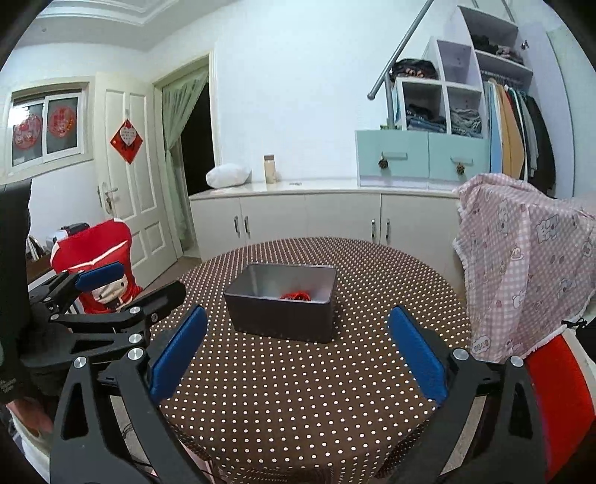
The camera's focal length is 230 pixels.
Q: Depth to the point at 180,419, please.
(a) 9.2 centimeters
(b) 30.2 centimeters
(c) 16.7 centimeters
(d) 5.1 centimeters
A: (c)
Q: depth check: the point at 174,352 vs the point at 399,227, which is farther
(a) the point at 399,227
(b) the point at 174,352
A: (a)
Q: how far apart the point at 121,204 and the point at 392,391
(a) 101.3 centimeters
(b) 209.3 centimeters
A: (b)
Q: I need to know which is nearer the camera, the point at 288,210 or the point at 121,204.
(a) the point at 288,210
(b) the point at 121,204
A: (a)
